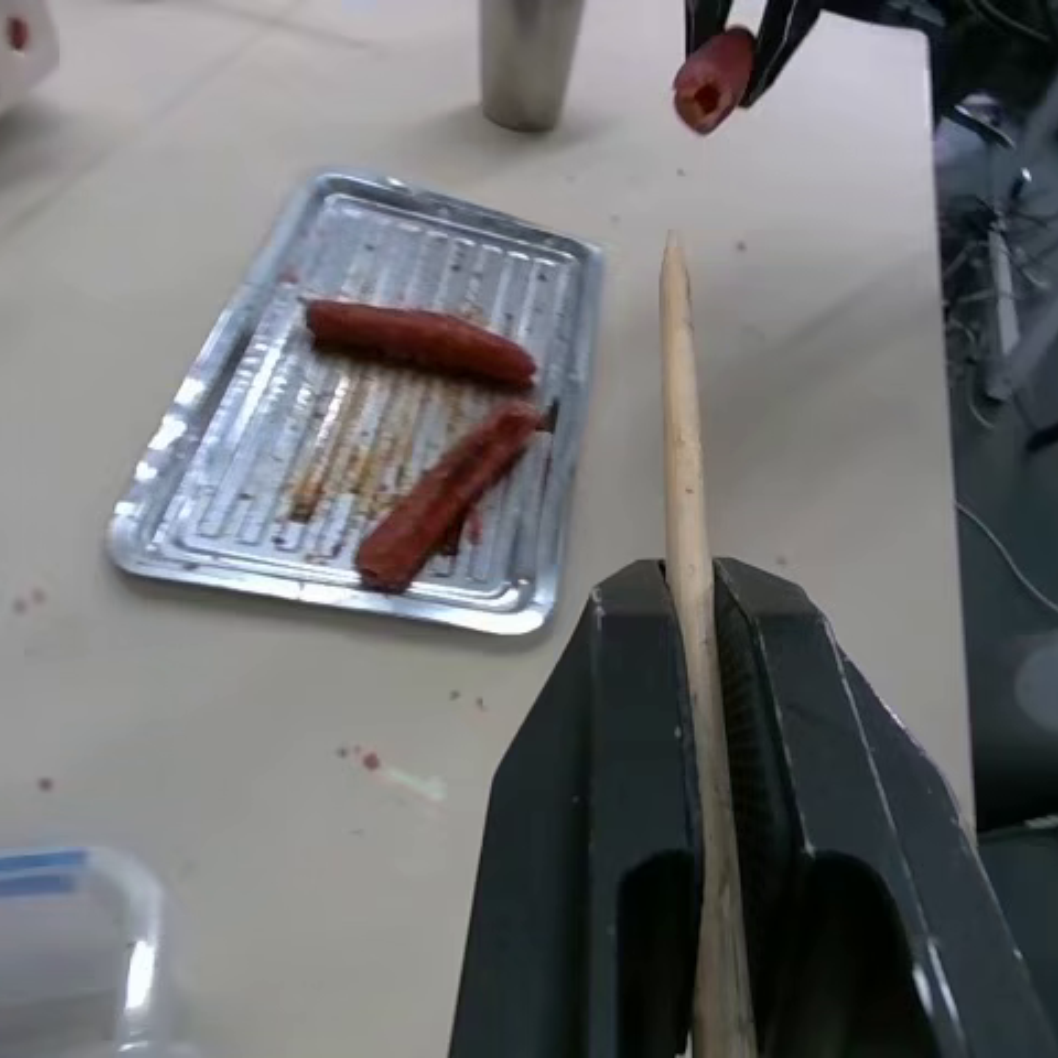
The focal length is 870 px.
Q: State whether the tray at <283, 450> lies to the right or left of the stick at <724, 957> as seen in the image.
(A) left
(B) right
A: A
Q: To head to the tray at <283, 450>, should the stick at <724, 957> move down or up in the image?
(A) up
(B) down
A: A
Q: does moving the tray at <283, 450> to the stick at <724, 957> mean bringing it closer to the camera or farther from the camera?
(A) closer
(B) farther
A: A
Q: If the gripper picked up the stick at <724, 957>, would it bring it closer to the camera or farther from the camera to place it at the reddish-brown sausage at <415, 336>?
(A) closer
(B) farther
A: B
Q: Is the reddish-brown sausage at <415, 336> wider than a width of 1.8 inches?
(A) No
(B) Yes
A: A
